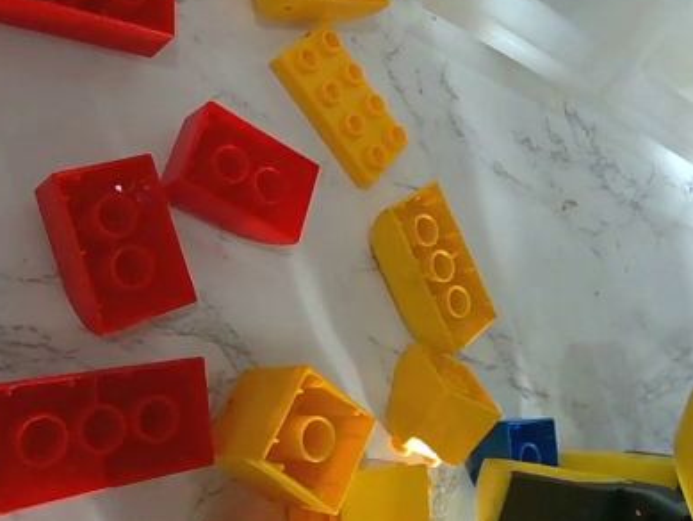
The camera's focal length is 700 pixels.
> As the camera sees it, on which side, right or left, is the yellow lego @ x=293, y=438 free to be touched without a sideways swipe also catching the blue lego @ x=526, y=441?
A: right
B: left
B
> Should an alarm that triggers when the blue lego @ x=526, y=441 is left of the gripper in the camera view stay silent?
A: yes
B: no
A
